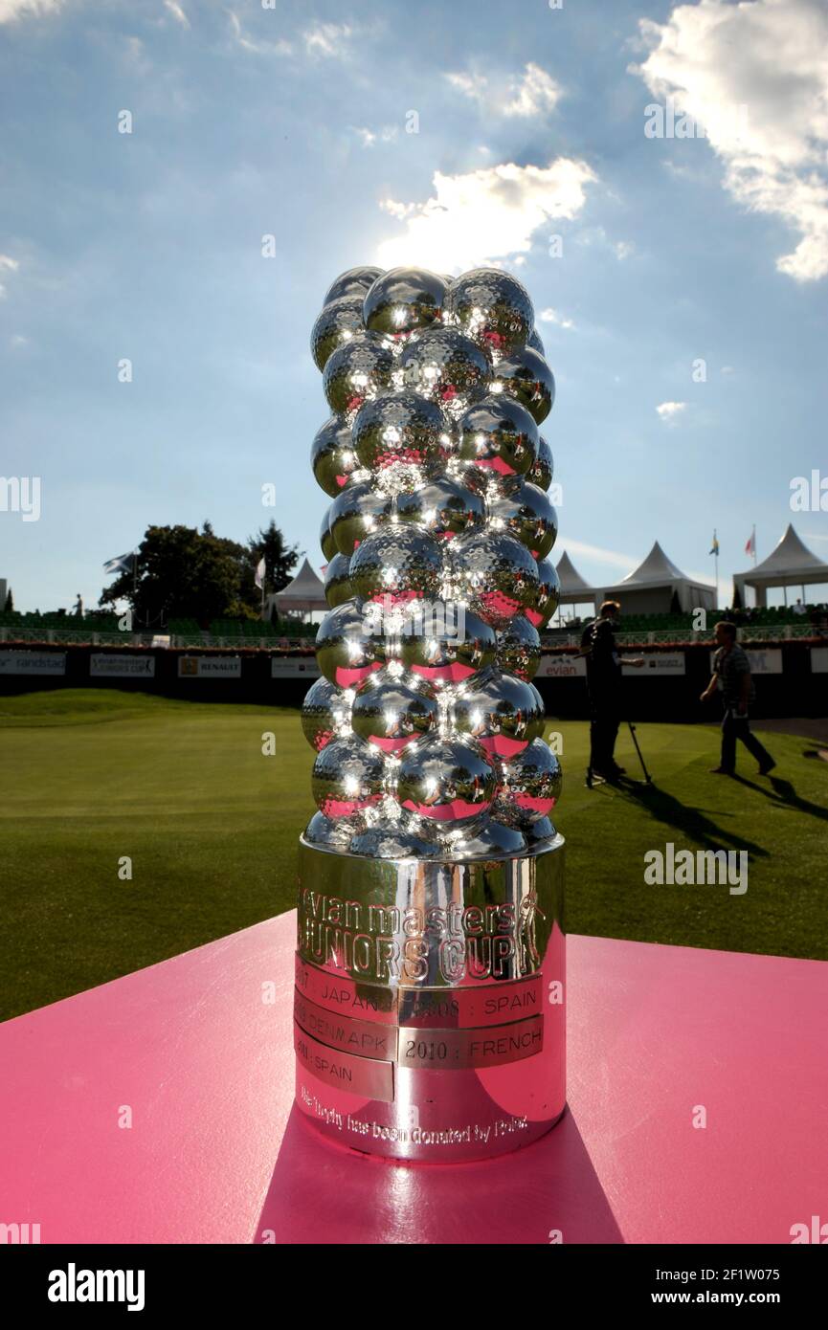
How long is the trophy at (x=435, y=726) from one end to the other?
39.5cm
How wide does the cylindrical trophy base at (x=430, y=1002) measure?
11.2cm
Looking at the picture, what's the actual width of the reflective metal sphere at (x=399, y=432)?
4.3cm
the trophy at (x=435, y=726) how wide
10.4cm
